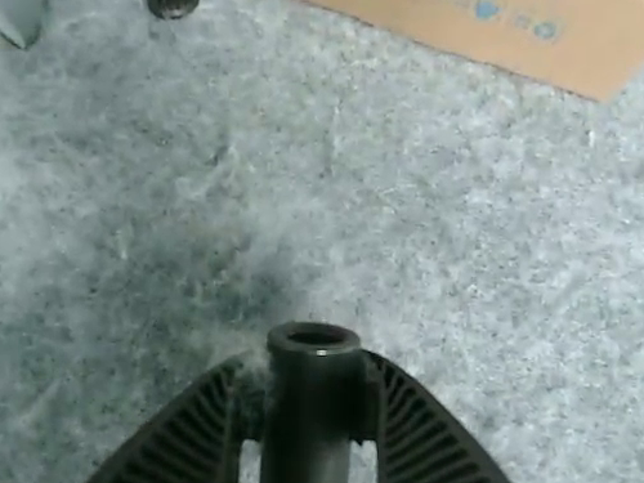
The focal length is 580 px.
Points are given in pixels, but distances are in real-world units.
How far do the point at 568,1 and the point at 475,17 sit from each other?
3.2 cm

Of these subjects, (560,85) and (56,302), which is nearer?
(56,302)

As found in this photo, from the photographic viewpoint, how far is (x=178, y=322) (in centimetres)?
17.2

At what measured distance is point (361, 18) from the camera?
0.23 meters

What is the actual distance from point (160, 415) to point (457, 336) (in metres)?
0.11

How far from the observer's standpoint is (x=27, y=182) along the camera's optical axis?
18.2 centimetres

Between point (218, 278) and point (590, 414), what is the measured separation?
4.91 inches

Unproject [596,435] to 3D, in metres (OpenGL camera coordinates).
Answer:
(0.086, -0.061, -0.179)

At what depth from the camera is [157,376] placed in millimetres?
166

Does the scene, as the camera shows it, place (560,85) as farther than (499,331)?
Yes

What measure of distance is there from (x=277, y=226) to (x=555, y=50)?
12.3 centimetres

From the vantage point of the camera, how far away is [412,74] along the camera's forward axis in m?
0.22

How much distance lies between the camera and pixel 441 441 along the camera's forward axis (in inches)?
3.79

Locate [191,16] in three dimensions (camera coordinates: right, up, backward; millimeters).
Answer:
(-47, 82, -215)

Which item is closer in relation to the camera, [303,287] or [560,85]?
[303,287]

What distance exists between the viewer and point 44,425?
158 mm

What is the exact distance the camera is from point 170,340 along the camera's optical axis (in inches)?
6.71
